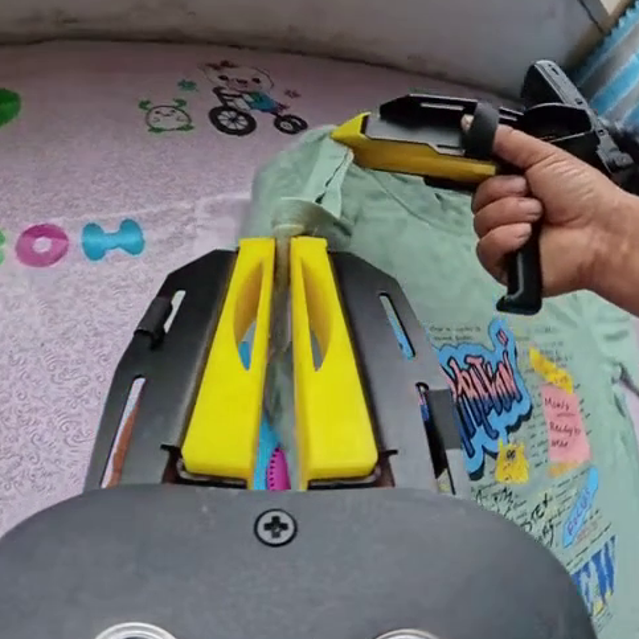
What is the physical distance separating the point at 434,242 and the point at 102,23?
1.731 ft

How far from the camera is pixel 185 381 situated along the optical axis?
0.077 m

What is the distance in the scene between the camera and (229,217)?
1.025ft

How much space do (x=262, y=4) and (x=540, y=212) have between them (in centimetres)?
52.2

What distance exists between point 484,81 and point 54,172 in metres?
1.085

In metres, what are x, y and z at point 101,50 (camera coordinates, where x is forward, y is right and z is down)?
(0.344, -0.280, -0.343)

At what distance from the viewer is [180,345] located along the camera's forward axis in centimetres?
8.3

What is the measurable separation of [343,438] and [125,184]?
30.3 centimetres

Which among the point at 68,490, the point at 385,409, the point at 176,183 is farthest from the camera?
the point at 176,183

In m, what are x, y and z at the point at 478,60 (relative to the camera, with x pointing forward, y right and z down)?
(0.774, 0.441, -0.638)

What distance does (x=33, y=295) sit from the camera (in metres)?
0.209

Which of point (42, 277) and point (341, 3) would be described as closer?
point (42, 277)

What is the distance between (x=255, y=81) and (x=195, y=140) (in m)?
0.183

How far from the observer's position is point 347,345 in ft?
0.290

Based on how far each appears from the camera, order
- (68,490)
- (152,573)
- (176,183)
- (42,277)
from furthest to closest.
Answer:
1. (176,183)
2. (42,277)
3. (68,490)
4. (152,573)

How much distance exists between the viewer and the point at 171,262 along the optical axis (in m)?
0.270

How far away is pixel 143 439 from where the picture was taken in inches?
2.61

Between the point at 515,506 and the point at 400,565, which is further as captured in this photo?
the point at 515,506

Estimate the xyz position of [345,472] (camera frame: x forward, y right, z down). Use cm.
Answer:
(6.9, 0.6, 2.9)

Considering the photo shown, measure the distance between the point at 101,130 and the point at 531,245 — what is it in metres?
0.377

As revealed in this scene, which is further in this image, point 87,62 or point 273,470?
point 87,62

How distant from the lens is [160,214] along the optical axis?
28.3 centimetres

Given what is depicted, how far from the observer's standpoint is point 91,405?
0.203m
